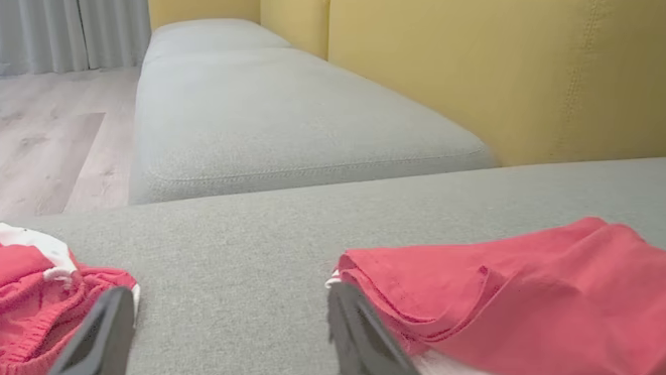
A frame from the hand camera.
Prompt: Please estimate how far pixel (635, 197) lies from pixel (108, 184).
[A] 14.279 m
[B] 6.532 m
[C] 1.367 m
[D] 2.988 m
Response: C

Prompt: Please estimate how far pixel (516, 78) lies from pixel (5, 59).
[A] 6.396 m
[B] 3.684 m
[C] 2.122 m
[D] 11.106 m
Response: B

Prompt: Please estimate how far pixel (304, 192) lies from pixel (630, 54).
[A] 1.174 m
[B] 0.767 m
[C] 1.798 m
[D] 0.501 m
Response: D

Prompt: Distance of pixel (5, 59) from camera < 2 m?
[A] Yes
[B] No
Response: B

